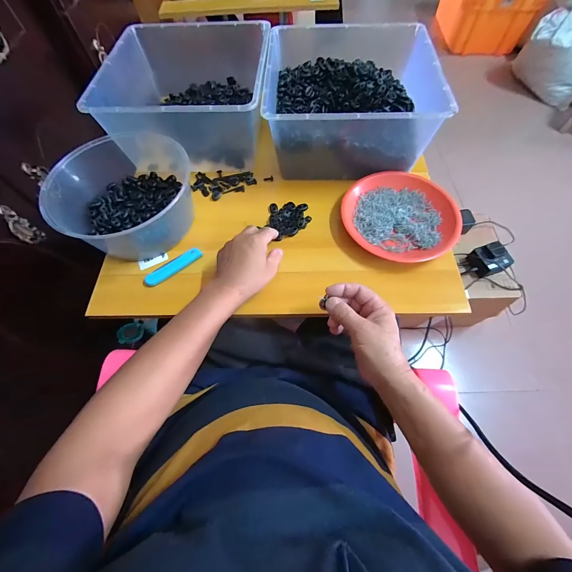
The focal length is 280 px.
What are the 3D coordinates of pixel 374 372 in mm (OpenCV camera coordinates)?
(104, 102, 333)

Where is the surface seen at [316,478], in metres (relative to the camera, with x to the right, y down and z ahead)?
(0.027, 0.171, 0.253)

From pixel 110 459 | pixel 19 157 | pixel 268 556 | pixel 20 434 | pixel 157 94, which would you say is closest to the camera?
pixel 268 556

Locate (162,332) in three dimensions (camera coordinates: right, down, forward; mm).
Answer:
(-148, 56, 339)

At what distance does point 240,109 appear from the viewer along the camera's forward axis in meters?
0.446

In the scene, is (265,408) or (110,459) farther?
(265,408)

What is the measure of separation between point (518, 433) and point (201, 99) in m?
1.256

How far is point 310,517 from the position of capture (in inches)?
8.50

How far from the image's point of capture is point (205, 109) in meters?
0.447

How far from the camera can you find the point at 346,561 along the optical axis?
183mm

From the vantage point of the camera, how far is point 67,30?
1.861 ft

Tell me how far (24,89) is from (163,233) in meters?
0.360

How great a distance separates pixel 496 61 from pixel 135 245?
7.100ft

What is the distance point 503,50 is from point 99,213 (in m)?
2.300

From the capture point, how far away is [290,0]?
3.231 feet

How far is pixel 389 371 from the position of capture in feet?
1.055

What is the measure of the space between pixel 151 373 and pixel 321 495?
0.201 metres

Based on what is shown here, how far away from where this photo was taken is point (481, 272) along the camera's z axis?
73.4 centimetres

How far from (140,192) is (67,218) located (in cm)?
13.2

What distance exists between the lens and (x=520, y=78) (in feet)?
4.973

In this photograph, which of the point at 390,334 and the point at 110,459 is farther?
the point at 390,334

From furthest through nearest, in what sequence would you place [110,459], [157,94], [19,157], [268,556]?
[157,94] > [19,157] > [110,459] > [268,556]
